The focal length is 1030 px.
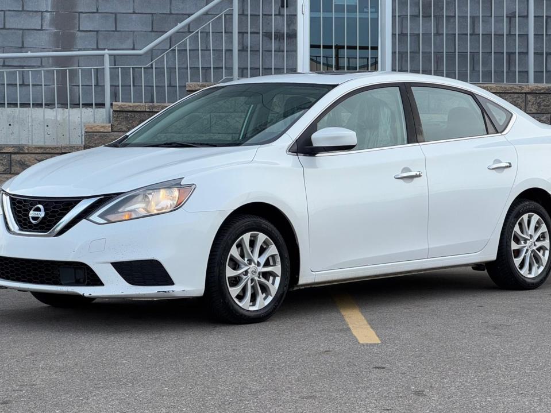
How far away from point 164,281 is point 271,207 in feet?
2.71

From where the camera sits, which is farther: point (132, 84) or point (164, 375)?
point (132, 84)

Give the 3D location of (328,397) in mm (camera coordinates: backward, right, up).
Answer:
(-4308, 224, -802)

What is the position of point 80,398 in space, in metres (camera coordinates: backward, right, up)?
(-4.36, -0.82, -0.81)

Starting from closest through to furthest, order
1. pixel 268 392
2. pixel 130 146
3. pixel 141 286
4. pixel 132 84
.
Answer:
pixel 268 392
pixel 141 286
pixel 130 146
pixel 132 84

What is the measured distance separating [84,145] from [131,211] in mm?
5045

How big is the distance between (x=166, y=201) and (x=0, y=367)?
1278 millimetres

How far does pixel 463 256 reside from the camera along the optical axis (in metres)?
7.14

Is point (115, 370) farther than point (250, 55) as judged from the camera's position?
No

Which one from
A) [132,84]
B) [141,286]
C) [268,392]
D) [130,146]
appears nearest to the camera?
[268,392]

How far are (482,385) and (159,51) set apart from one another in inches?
368

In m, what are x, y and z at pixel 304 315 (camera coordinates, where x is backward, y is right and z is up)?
(-6.50, 0.18, -0.69)

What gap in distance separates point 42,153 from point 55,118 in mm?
1334

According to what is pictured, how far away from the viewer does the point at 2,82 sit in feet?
41.8

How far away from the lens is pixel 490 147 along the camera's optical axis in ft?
24.1

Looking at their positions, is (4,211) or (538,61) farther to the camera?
(538,61)

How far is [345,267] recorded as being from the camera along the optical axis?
21.2ft

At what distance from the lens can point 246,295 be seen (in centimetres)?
601

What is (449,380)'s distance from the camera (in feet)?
15.1

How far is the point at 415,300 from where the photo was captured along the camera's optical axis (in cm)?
714

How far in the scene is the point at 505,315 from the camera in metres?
6.39

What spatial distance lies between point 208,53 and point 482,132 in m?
6.08

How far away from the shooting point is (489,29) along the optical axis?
12.6m
